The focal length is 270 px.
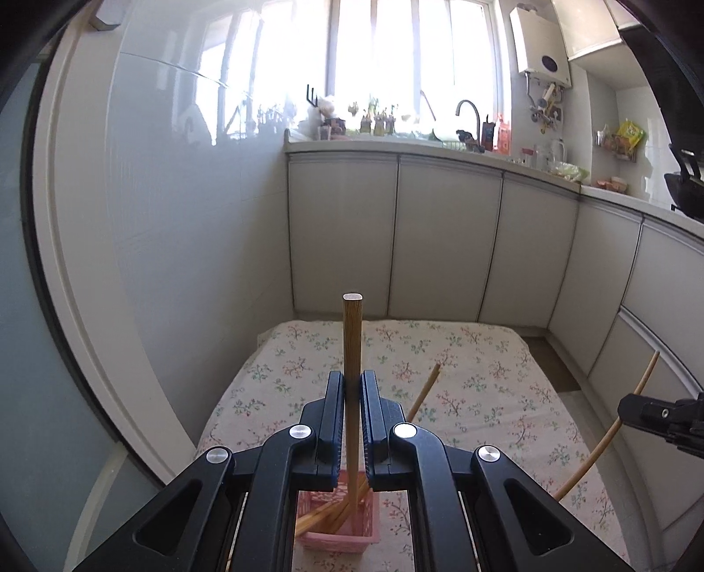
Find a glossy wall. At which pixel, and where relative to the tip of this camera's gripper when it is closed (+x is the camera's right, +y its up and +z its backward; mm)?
(175, 219), offset (-312, 192, -253)

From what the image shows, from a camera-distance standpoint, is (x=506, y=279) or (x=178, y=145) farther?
(x=506, y=279)

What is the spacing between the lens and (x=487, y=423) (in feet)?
1.230

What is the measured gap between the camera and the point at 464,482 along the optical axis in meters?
0.063

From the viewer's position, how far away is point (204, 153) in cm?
42.0

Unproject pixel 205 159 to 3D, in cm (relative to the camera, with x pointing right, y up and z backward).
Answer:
(-30.0, 30.4, -42.7)

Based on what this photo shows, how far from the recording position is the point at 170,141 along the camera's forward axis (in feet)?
1.032

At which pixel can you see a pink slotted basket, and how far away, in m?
(337, 538), 0.156 m

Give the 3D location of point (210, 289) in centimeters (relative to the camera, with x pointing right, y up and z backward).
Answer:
(-30.9, 4.3, -52.9)

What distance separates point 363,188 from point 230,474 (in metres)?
0.966

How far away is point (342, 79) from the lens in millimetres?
1189

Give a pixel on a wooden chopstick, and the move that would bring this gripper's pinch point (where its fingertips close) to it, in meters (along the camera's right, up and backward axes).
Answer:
(352,334), offset (0.000, 0.025, 0.021)

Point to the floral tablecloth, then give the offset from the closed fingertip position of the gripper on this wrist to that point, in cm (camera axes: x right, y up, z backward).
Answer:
(475,378), offset (23.5, -9.7, -34.1)

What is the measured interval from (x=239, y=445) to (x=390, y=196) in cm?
87.9

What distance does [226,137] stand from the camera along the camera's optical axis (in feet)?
1.563

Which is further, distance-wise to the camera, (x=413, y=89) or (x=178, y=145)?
(x=413, y=89)

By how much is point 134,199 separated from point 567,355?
1484 millimetres

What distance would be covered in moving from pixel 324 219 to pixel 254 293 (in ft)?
1.312

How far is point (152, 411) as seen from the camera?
0.710ft

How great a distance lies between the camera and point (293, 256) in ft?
3.450

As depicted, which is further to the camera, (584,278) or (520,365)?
(584,278)
